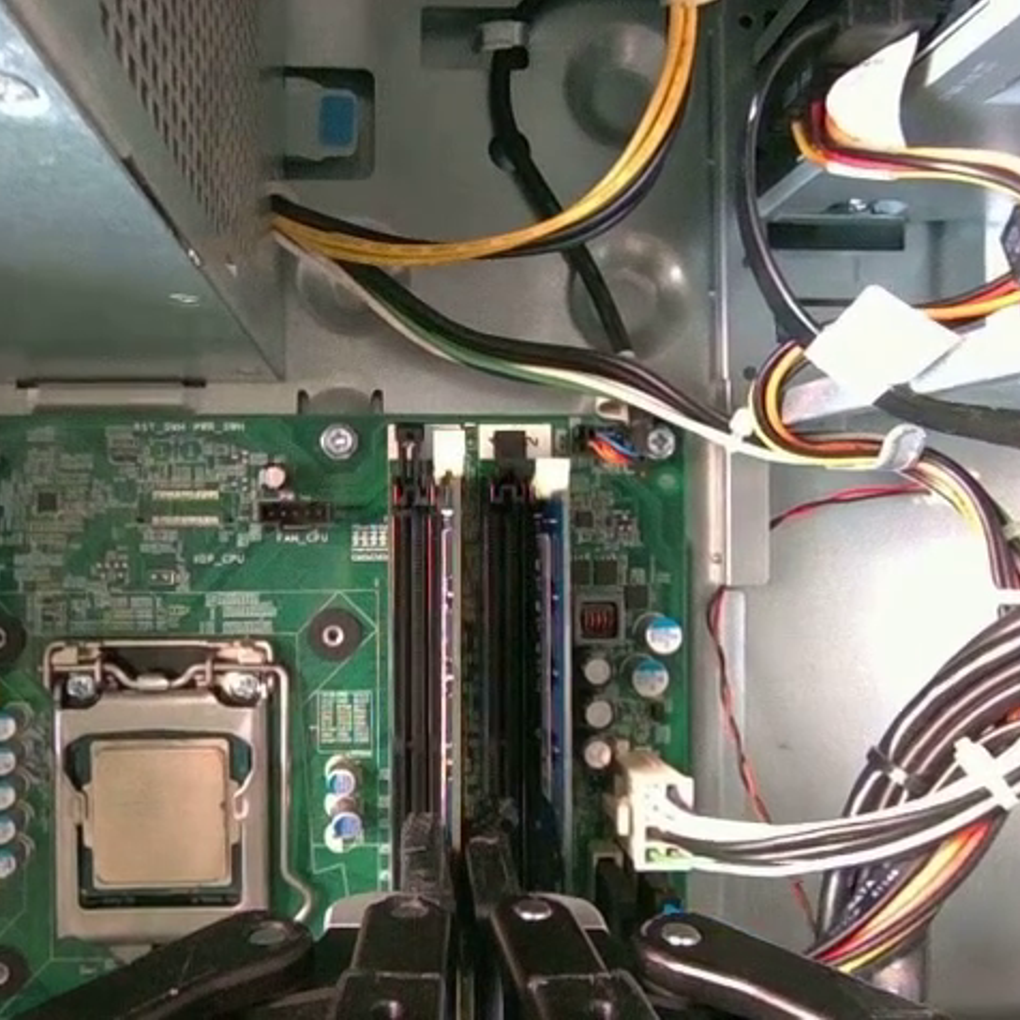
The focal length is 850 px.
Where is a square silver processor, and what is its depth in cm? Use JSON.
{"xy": [155, 828], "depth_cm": 18.5}
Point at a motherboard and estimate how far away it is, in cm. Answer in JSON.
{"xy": [84, 686], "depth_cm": 18.7}
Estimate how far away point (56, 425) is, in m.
0.19
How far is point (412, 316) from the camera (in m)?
0.18
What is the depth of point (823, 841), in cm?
14.7
